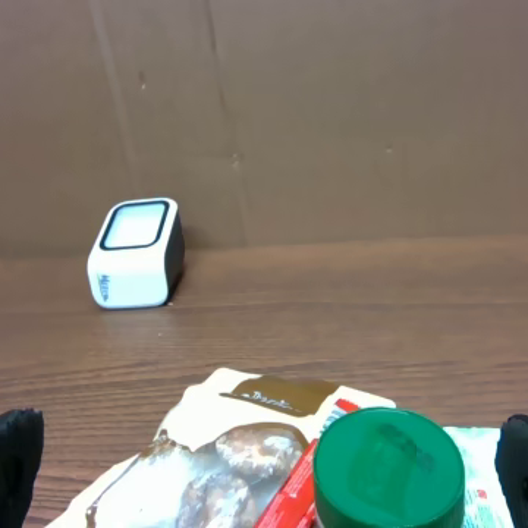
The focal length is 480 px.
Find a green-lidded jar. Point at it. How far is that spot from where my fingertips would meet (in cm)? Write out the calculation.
Where the fingertips would meet: pixel (270, 436), depth ≈ 9.5 cm
Green-lidded jar: pixel (387, 456), depth ≈ 20.9 cm
Ahead = object depth - fingertip depth = 20.9 - 9.5 = 11.4 cm
Right of the fingertips ≈ 5.2 cm
Down from the fingertips ≈ 5.1 cm
Straight-line distance = √(ahead² + right² + down²) = √(11.4² + 5.2² + 5.1²) = 13.5 cm
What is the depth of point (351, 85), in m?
0.551
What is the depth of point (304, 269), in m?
0.571
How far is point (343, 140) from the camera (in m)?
0.579
